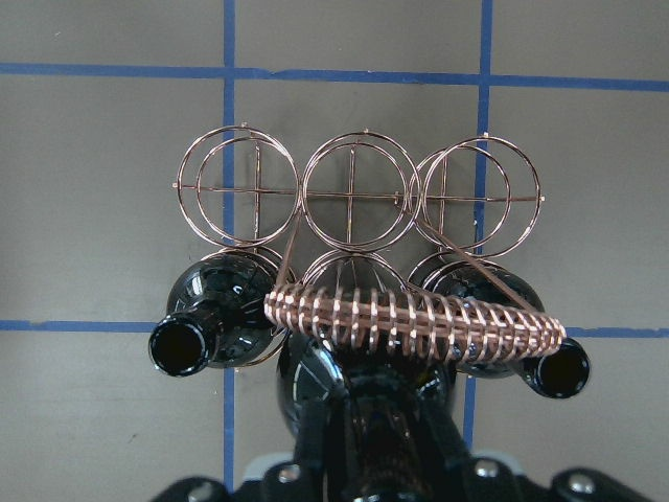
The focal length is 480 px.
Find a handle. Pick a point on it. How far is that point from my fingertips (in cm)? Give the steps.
Where the fingertips would meet: at (373, 429), depth ≈ 16.0 cm
Handle: at (418, 323), depth ≈ 14.7 cm
Forward = object depth - fingertip depth = 14.7 - 16.0 = -1.3 cm
Right of the fingertips ≈ 1.3 cm
Down from the fingertips ≈ -3.7 cm
Total distance = √(forward² + right² + down²) = √((-1.3)² + 1.3² + (-3.7)²) = 4.1 cm
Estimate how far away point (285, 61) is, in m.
0.44
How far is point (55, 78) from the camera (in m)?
0.44
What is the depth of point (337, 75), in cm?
44.4
